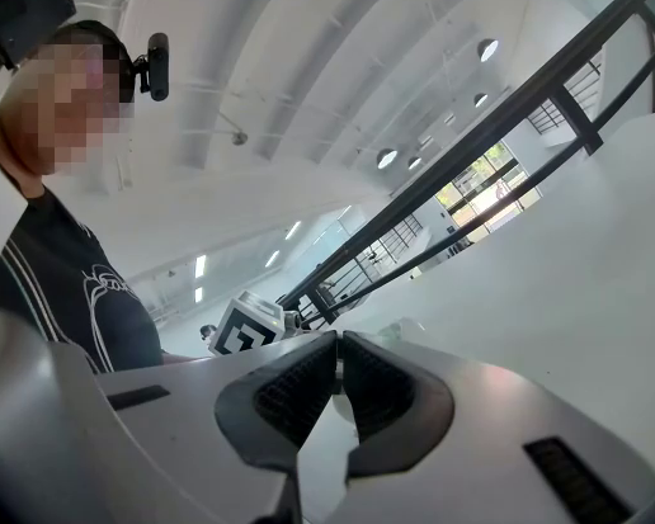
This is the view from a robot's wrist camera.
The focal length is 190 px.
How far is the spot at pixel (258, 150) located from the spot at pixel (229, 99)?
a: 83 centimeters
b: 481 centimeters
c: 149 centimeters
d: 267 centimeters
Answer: c
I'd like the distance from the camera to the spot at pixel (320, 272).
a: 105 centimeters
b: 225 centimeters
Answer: a
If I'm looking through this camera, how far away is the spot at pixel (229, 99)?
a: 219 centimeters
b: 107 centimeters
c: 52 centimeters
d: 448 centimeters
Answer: a
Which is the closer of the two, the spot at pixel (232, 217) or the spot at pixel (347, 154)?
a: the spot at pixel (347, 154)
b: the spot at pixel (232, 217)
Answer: b
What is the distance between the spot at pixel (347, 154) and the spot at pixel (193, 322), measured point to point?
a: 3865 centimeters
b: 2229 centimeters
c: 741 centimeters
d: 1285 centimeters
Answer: c
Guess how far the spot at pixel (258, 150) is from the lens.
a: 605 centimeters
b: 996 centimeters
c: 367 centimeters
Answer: c
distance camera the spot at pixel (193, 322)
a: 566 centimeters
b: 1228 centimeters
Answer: a
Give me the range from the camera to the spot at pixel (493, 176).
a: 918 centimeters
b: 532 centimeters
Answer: b
